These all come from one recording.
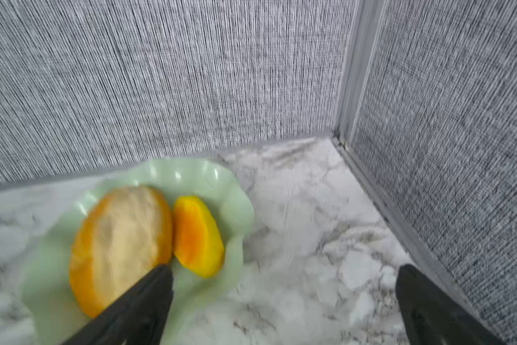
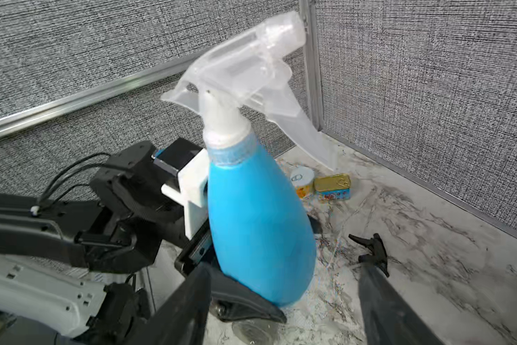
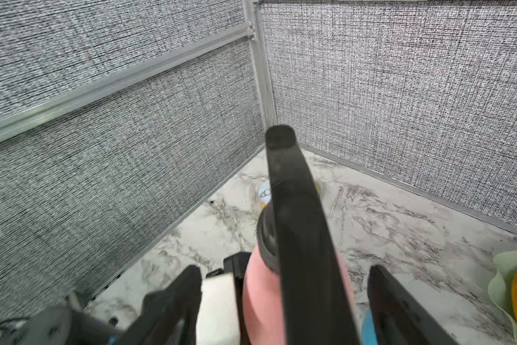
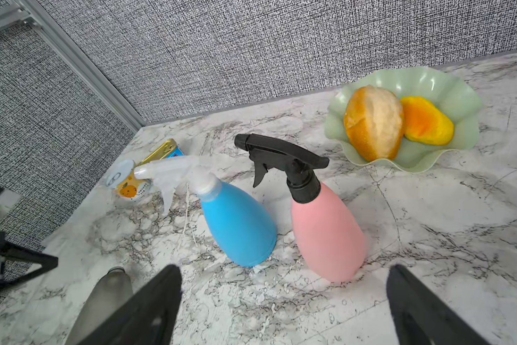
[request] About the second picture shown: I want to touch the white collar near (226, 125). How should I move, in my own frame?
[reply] 3.7cm left, 3.7cm up and 6.7cm forward
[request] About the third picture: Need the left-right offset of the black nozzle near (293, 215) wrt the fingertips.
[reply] 0.2cm right
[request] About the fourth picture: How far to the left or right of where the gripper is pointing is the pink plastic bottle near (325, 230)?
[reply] 4.0cm right
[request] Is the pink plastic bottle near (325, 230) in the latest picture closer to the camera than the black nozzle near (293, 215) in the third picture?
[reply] no
